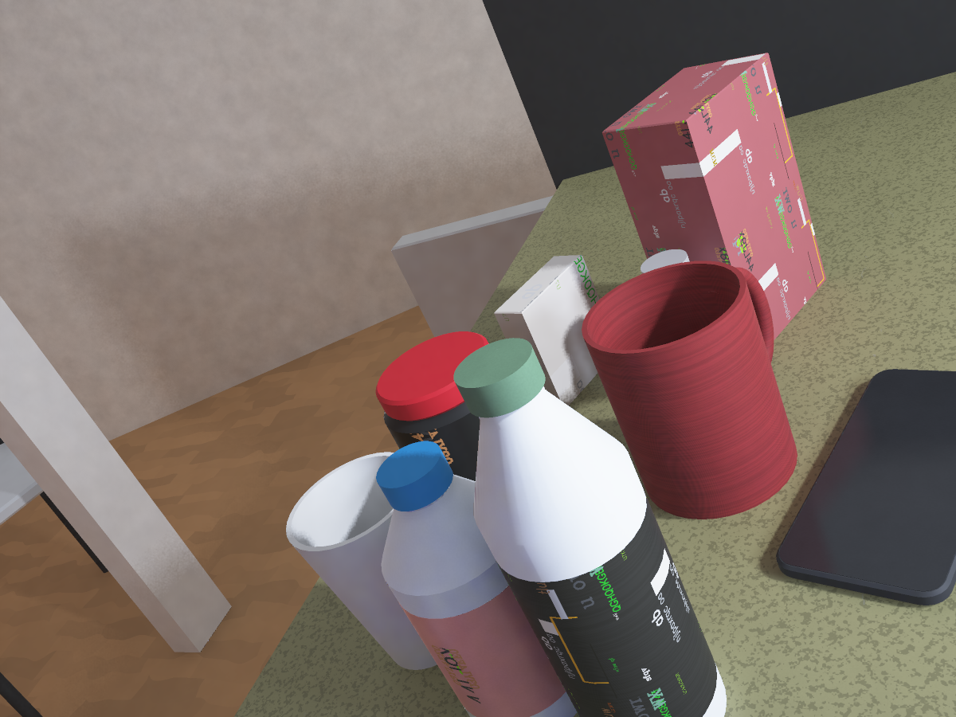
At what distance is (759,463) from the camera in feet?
1.521

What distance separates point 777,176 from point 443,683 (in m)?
0.378

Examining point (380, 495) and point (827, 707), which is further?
point (380, 495)

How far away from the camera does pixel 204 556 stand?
90.31 inches

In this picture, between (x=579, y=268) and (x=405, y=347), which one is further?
(x=405, y=347)

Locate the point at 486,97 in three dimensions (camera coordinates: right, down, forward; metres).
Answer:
(0.027, -0.842, 2.857)

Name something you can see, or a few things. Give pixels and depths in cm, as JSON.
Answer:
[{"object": "phone", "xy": [885, 495], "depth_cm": 43.2}, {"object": "mug", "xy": [695, 386], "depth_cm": 43.6}]

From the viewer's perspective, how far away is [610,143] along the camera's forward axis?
1.840ft

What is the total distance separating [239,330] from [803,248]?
8.951ft

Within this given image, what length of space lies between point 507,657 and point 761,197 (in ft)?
1.125

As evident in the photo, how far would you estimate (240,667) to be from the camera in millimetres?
1858

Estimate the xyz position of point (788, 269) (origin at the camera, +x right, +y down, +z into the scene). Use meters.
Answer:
(0.210, -0.060, 0.598)

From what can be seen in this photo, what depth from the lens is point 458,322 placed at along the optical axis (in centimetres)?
194.8

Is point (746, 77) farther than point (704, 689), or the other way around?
point (746, 77)

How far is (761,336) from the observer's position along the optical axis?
45.7 centimetres

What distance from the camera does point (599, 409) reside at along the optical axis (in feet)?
2.005

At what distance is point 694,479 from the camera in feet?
1.532

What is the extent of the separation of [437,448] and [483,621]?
7.5 cm
